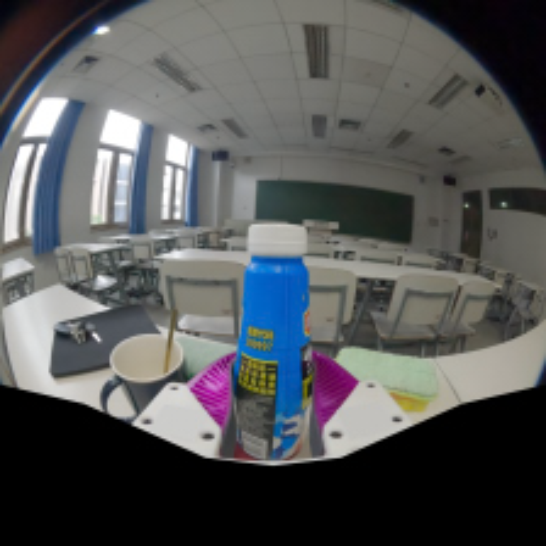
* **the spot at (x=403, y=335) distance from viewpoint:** 1.0 m.
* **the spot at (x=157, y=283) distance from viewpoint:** 2.5 m.
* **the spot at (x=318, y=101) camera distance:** 2.5 m.
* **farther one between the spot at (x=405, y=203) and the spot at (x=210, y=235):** The spot at (x=405, y=203).
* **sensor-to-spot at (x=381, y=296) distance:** 1.4 m.
